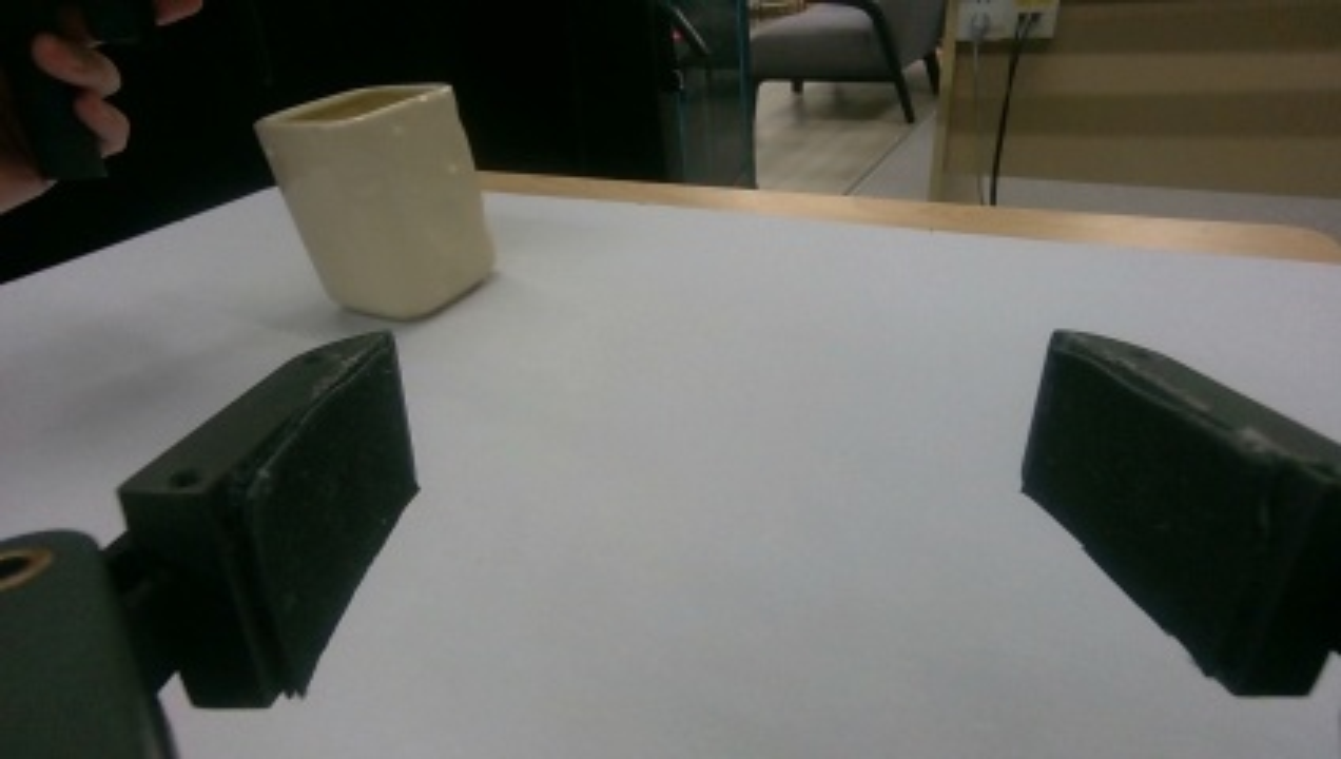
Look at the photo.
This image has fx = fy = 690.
Input: If you measured the cup with a tape, what would you get along its longest side? (in cm)
Output: 13.6
Input: What's the grasp width for the cup? (in cm)
Output: 9.7
